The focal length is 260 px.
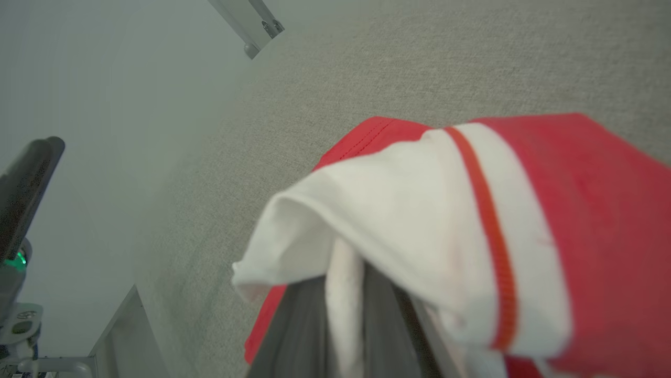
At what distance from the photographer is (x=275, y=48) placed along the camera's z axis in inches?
17.34

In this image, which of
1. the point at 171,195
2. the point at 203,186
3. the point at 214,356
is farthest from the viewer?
the point at 171,195

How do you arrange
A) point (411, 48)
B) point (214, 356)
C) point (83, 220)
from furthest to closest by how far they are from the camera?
point (83, 220), point (411, 48), point (214, 356)

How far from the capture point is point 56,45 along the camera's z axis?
1.690 feet

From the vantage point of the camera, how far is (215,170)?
1.020 ft

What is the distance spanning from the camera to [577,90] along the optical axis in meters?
0.143

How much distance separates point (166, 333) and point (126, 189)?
1.996 feet

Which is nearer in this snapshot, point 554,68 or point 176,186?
point 554,68

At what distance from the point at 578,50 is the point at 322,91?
20.6cm

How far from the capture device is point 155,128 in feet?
2.448

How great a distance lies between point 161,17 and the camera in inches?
27.57

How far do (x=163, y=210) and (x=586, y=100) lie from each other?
0.427 meters

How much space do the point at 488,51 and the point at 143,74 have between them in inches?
33.24

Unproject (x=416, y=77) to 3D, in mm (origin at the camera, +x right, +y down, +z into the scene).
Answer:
(69, -92, 214)

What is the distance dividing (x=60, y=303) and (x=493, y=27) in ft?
2.855

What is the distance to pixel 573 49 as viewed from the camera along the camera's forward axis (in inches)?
6.29

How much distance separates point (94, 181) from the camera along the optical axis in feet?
2.068

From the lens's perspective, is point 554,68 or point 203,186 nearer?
point 554,68

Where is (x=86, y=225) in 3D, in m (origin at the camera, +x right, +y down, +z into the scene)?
(-0.588, 0.088, 0.597)

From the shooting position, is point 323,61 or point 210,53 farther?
point 210,53

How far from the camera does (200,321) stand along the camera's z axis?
0.216 m

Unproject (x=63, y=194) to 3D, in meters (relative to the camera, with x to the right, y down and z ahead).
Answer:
(-0.607, 0.013, 0.558)

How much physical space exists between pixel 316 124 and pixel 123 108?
70.8 centimetres
